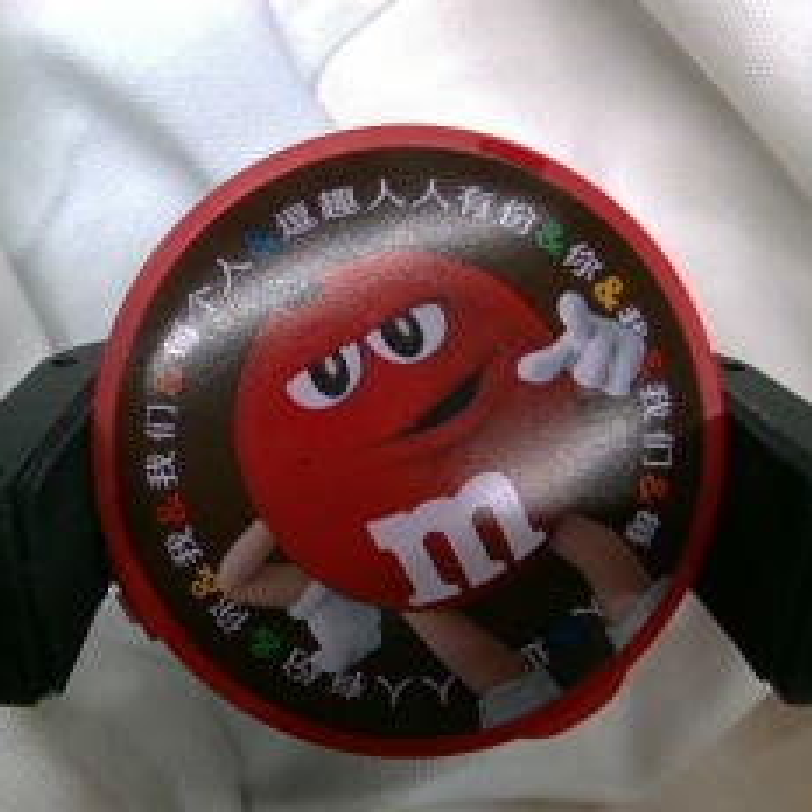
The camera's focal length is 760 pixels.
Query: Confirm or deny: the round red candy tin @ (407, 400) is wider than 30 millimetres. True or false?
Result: True.
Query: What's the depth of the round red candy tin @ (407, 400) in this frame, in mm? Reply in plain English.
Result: That's 66 millimetres.
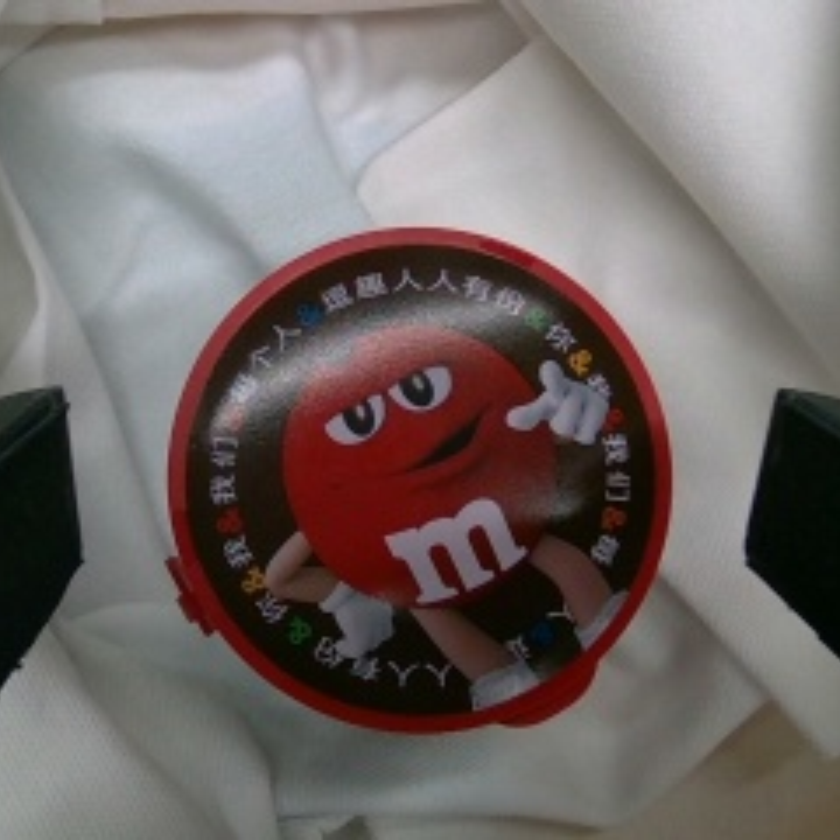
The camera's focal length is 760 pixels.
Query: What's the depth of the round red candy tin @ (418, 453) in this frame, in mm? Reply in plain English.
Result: That's 94 millimetres.
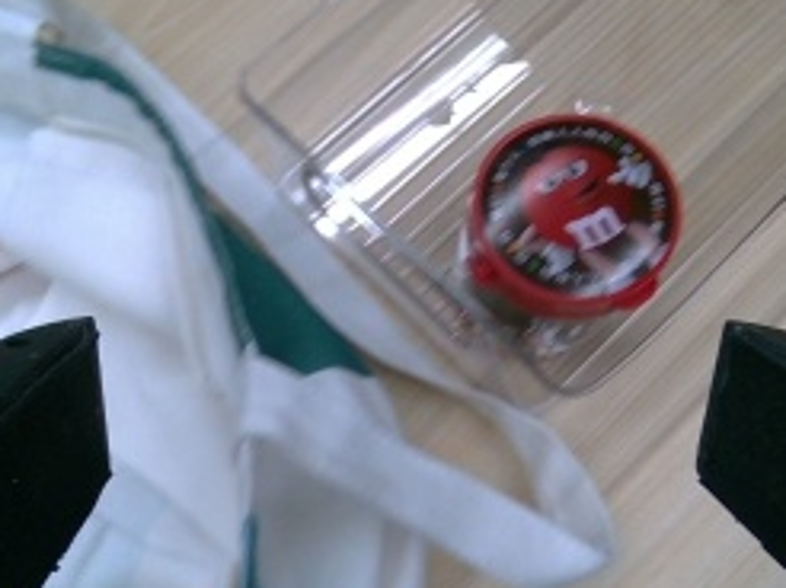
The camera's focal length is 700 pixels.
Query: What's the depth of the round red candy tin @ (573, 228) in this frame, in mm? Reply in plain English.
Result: That's 210 millimetres.
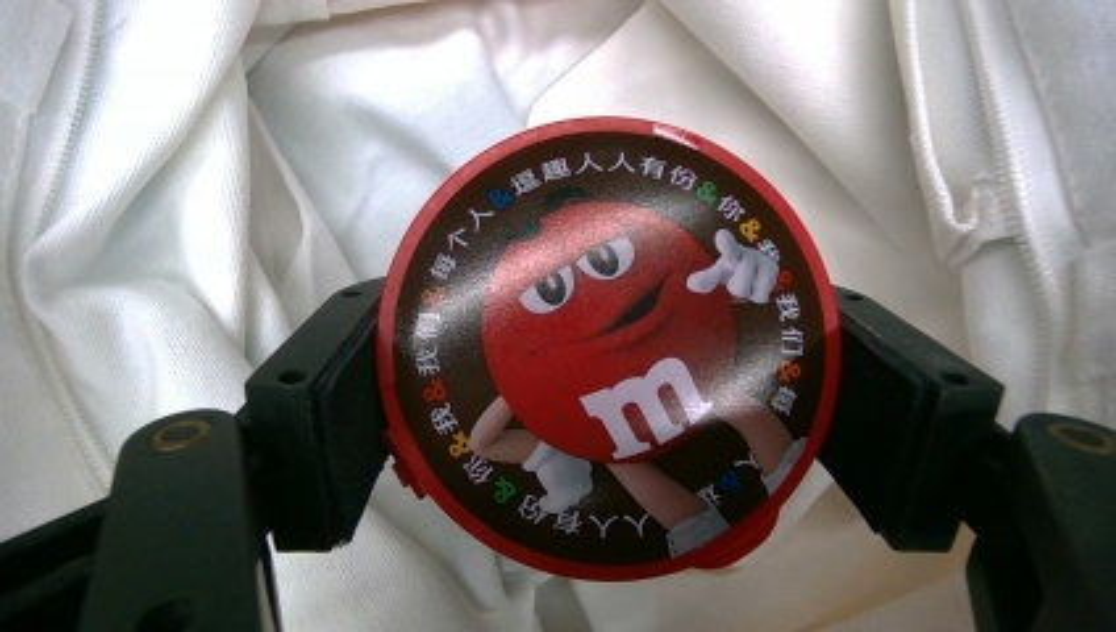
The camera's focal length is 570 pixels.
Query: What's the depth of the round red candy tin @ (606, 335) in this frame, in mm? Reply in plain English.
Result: That's 68 millimetres.
